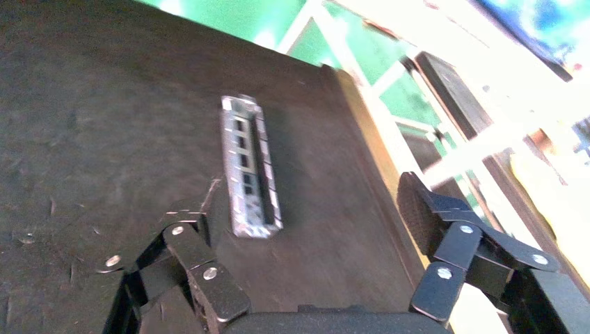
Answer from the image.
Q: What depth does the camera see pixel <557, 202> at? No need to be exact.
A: 72 cm
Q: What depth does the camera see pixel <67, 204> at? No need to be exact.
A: 19 cm
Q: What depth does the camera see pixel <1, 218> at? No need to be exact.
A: 17 cm
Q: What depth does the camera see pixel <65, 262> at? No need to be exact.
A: 18 cm
